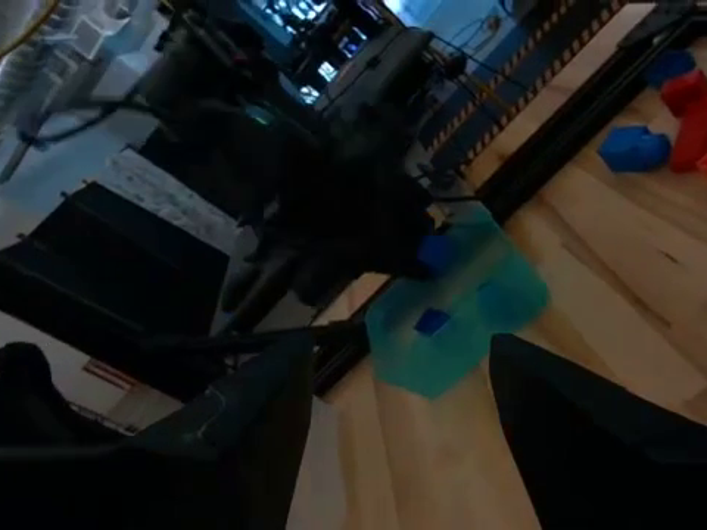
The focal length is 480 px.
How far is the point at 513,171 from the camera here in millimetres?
589

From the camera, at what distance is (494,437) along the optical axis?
40.3 cm

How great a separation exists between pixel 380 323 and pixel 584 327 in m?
0.222

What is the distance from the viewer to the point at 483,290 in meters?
0.427

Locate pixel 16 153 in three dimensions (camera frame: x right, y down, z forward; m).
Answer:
(-3.101, -1.025, 4.414)

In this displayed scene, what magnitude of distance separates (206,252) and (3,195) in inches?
78.55

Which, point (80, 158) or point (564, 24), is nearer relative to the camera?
point (564, 24)

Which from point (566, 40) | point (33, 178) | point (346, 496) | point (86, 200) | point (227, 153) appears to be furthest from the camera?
point (33, 178)

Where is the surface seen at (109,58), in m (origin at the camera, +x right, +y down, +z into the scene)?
(-2.298, -1.951, 4.513)

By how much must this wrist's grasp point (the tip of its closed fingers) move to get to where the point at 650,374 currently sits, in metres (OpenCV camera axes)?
(0.197, 0.058, 0.221)

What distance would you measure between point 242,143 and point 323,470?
0.383 meters

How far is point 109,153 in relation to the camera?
460.3 centimetres

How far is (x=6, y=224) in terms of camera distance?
4.281 m

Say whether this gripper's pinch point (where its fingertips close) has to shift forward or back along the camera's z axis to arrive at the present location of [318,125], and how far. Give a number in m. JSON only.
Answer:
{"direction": "forward", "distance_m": 0.289}

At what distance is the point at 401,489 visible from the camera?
0.453 m

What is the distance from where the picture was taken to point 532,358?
0.088 m

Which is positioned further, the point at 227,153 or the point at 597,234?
the point at 597,234

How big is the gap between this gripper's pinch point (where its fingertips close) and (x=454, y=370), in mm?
380

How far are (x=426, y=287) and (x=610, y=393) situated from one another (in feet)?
1.677

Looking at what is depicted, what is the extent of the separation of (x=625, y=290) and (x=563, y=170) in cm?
20.3

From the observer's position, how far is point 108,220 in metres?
3.629

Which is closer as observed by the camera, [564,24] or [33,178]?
[564,24]

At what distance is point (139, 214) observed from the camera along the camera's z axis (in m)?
3.925

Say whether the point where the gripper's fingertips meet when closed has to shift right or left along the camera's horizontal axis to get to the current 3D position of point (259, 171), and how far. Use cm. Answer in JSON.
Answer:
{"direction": "left", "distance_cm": 7.3}

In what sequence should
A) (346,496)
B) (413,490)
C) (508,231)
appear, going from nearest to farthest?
(413,490), (346,496), (508,231)

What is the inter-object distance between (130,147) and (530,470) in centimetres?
508.7

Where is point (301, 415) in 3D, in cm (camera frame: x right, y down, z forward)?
(-1.0, 2.9, 9.3)
